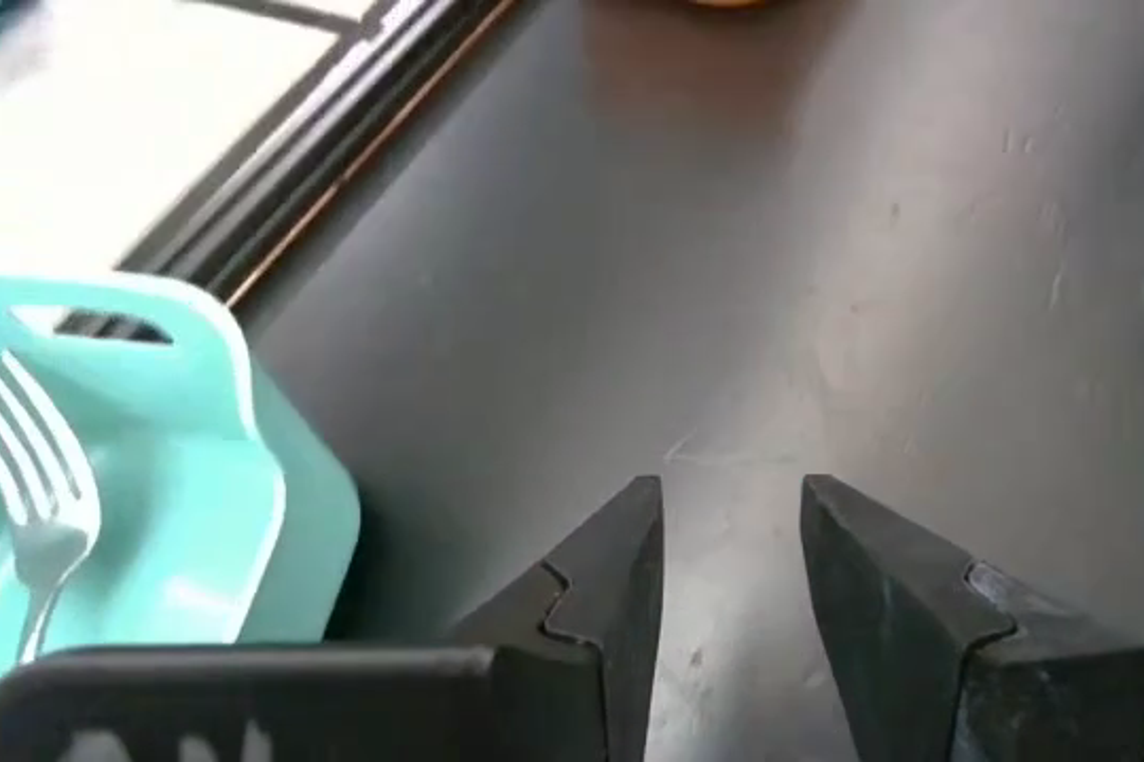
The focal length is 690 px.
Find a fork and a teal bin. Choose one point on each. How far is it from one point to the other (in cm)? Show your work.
Fork: at (39, 466), depth ~ 19.9 cm
Teal bin: at (227, 538), depth ~ 20.6 cm
Gap in the image plane ~ 5.6 cm
Depth gap = 20.6 - 19.9 = 0.7 cm
Distance = sqrt(gap in the image plane**2 + depth gap**2) = sqrt(5.6**2 + 0.7**2) = 5.6 cm
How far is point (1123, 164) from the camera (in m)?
0.244
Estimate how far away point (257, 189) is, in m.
0.263
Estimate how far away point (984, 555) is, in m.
0.185
